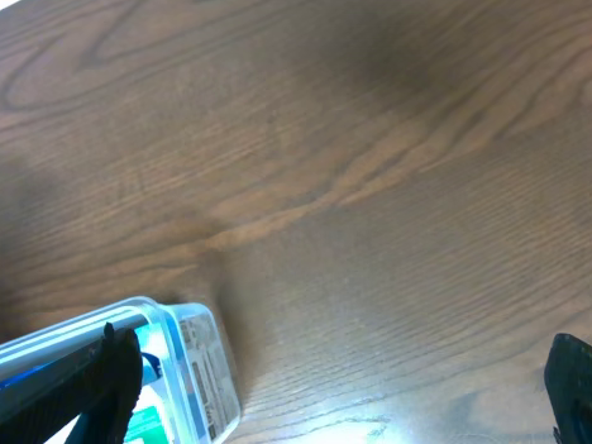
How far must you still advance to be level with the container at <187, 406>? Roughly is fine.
About 13 cm.
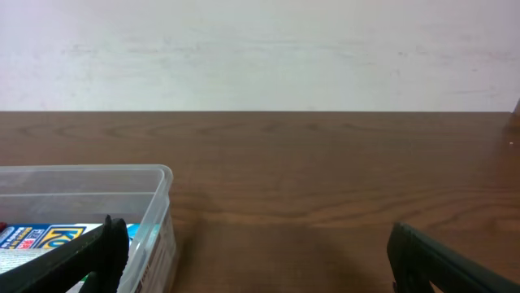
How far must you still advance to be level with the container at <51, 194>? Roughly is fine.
About 16 cm.
